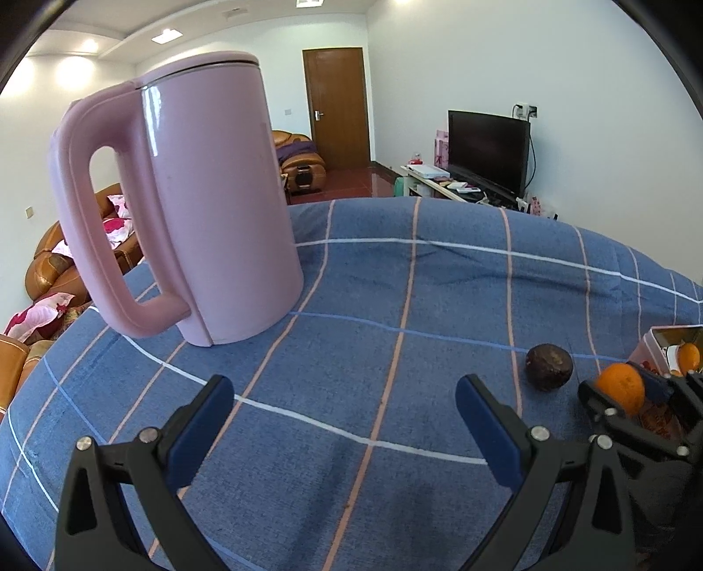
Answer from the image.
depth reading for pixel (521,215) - 21.8 centimetres.
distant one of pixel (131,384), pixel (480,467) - Pixel (131,384).
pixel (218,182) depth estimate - 14.2 centimetres.
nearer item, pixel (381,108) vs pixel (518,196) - Pixel (518,196).
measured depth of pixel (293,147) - 292.7 centimetres.
